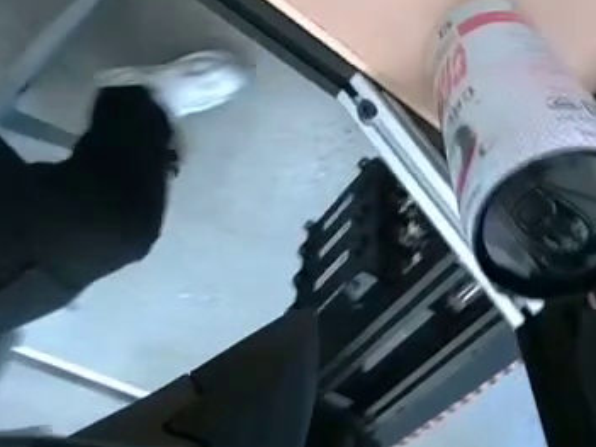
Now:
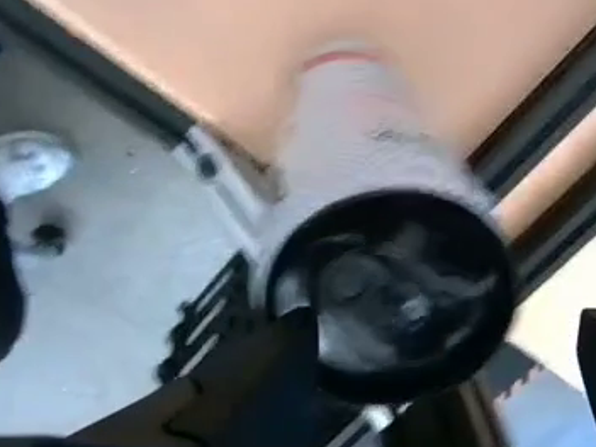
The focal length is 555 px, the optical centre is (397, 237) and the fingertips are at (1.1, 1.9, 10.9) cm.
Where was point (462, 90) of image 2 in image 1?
[594, 33]
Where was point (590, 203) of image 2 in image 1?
out of view
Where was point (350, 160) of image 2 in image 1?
[536, 125]
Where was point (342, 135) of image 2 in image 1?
[523, 102]
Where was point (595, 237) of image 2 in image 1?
out of view
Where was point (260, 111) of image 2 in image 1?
[409, 59]
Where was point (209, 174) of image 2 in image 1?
[368, 116]
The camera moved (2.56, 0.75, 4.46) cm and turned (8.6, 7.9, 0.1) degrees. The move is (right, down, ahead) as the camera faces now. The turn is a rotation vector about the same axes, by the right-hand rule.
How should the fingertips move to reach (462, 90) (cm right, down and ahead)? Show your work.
Same point in image 1: (594, 33)
Lens distortion: small
With the camera's turn undone = (594, 33) rotated by (-8.6, -7.9, -0.1) degrees = (505, 129)
Parallax in x = 505 - 462 = 43 px
Pixels from centre = 505 - 397 = 108 px
Depth = (focal length × move right - pixels from centre × move ahead) / parallax = (555 × 2.56 - 108 × 4.46) / 43 = (1420.8 - 481.68) / 43 = 939.12 / 43 = 21.8 cm
Right of the camera = (x - centre x) × depth / focal length = (462 - 397) × 21.8 / 555 = 2.6 cm
Down from the camera = (y - centre y) × depth / focal length = (90 - 237) × 21.8 / 555 = -5.8 cm
From the fingertips = (right, down, depth) - fingertips = (2.6, -5.8, 21.8) - (1.1, 1.9, 10.9) = (1.5, -7.7, 10.9) cm
Is that point where the fingertips would close? no
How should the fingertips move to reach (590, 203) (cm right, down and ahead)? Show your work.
Same point in image 1: out of view, so can't triangulate
Depth ≈ 24.2 cm
Right of the camera = (x - centre x) × depth / focal length = (590 - 397) × 24.2 / 555 = 8.4 cm
Down from the camera = (y - centre y) × depth / focal length = (203 - 237) × 24.2 / 555 = -1.5 cm
From the fingertips = (right, down, depth) - fingertips = (8.4, -1.5, 24.2) - (1.1, 1.9, 10.9) = (7.3, -3.4, 13.3) cm
Is that point where the fingertips would close? no
